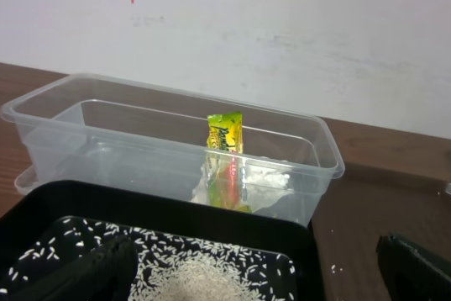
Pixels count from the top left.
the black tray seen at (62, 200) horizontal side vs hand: Left.
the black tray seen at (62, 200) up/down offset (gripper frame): Down: 86 mm.
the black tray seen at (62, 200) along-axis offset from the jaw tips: 144 mm.
